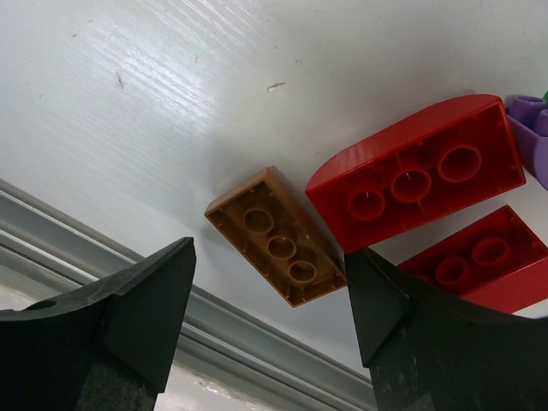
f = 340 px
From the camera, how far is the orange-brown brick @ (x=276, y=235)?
5.5in.
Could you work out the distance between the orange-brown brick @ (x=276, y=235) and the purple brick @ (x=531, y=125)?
Estimated: 3.7in.
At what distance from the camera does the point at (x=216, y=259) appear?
6.4in from the camera.
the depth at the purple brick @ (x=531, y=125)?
Somewhere near 4.0in.
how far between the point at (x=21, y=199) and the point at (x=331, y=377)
It's about 8.1in.
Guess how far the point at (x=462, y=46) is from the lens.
4.2in, roughly.
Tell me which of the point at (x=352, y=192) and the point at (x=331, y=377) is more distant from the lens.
That's the point at (x=331, y=377).
